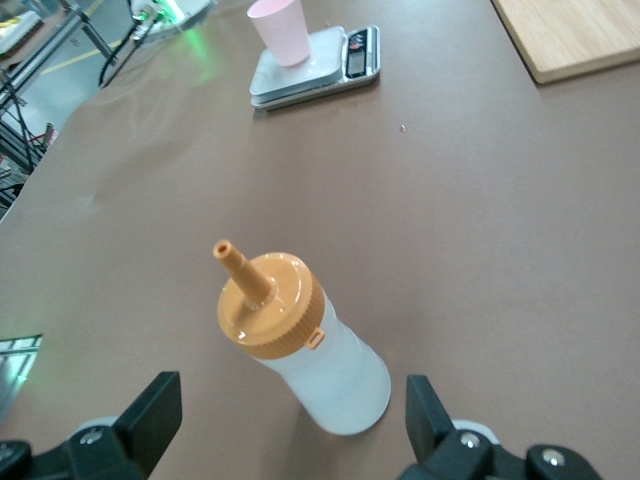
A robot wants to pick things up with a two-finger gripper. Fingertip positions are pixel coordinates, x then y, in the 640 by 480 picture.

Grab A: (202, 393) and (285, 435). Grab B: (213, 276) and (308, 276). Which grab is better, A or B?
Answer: B

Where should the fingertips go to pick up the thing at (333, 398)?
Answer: [[211, 309], [281, 249]]

